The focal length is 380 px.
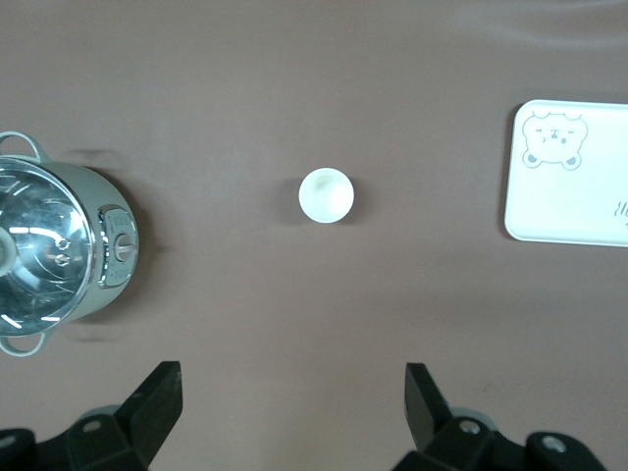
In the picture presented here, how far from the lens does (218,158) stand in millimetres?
620

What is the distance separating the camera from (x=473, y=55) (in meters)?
0.60

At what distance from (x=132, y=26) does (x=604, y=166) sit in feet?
2.58

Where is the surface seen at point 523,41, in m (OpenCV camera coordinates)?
(0.324, -0.311, 0.592)

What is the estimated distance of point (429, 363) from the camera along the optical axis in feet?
2.10

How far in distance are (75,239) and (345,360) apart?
1.518ft

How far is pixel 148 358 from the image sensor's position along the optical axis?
65.2 cm

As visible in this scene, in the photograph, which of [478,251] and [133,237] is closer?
[133,237]

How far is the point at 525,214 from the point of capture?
0.61 meters

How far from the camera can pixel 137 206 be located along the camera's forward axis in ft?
2.07

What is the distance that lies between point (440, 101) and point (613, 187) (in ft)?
1.02

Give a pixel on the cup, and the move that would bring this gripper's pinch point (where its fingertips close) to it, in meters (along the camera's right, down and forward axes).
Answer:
[326, 194], offset (0.024, -0.129, 0.403)

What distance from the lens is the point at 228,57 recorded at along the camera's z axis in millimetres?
606

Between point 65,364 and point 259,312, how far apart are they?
1.166ft

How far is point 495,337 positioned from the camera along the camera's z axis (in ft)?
2.08

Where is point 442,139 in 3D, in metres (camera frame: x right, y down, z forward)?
(0.200, -0.160, 0.608)

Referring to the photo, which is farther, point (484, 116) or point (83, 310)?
point (484, 116)

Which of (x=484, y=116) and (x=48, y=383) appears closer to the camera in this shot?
(x=484, y=116)
